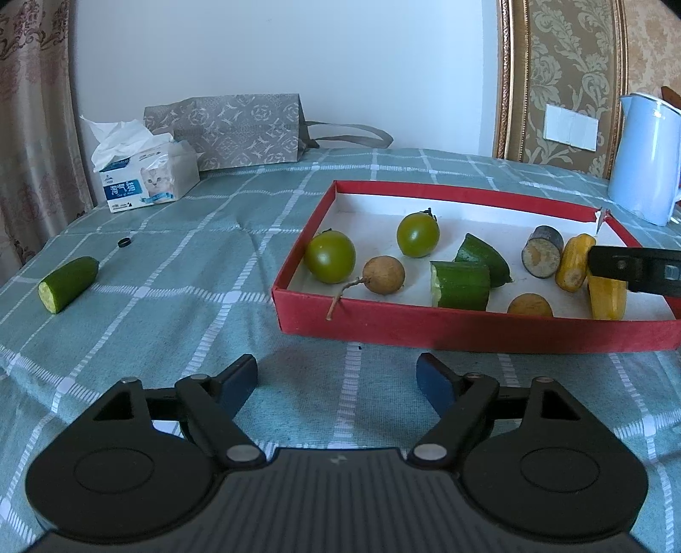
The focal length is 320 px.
I want to know how far the green checked tablecloth at pixel (179, 272) is from the camera. No need to be exact.
Answer: Estimated at 247 millimetres.
Quick one: depth of the surface at (511, 358)? No need to be exact.
Answer: It's 163 millimetres away.
Let me know the depth of the tissue pack at pixel (147, 181). No need to be exact.
Answer: Maybe 371 millimetres.
